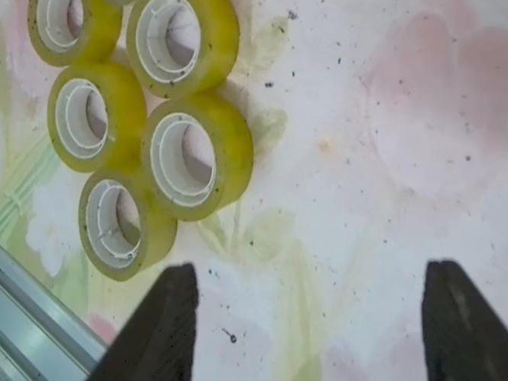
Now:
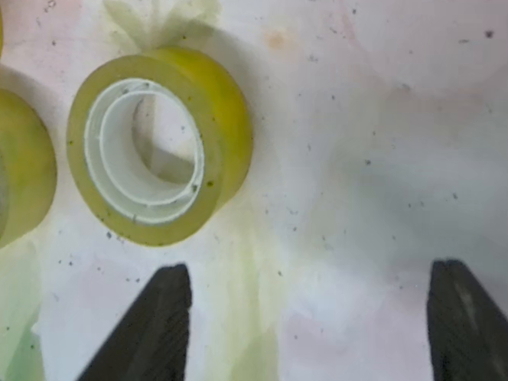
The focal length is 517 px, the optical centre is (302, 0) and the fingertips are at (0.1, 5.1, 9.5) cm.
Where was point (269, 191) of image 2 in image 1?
[318, 254]
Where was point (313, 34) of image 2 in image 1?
[348, 144]
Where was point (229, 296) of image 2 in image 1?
[289, 327]
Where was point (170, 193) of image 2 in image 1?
[251, 247]
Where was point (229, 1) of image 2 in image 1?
[294, 115]
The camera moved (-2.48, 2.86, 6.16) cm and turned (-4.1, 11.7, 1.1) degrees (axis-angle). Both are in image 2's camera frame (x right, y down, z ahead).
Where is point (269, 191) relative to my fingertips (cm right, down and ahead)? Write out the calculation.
Same point in image 1: (318, 254)
Lens distortion: small
Corrected for the turn = (318, 254) rotated by (4.1, -11.7, -1.1) degrees = (217, 213)
Parallax in x = 217 − 269 = -52 px
Pixels from centre = 217 − 302 = -85 px
Depth = (focal length × move right − pixels from centre × move ahead) / parallax = (517 × (-2.48) − (-85) × 6.16) / (-52) = (-1282.16 − (-523.6)) / (-52) = -758.56 / (-52) = 14.6 cm
Right of the camera ≈ -0.9 cm
Down from the camera ≈ 5.0 cm
Offset = (right, down, depth) − fingertips = (-0.9, 5.0, 14.6) − (0.1, 5.1, 9.5) = (-1.0, -0.1, 5.1) cm
Between the fingers? no
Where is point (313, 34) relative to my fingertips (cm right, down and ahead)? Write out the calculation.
Same point in image 1: (348, 144)
Lens distortion: small, but non-square pixels can throw off triangulation
Depth by eye ≈ 13.7 cm
Right of the camera = (x − centre x) × depth / focal length = (313 − 302) × 13.7 / 517 = 0.3 cm
Down from the camera = (y − centre y) × depth / focal length = (34 − 0) × 13.7 / 517 = 0.9 cm
Offset = (right, down, depth) − fingertips = (0.3, 0.9, 13.7) − (0.1, 5.1, 9.5) = (0.2, -4.2, 4.2) cm
Between the fingers? no
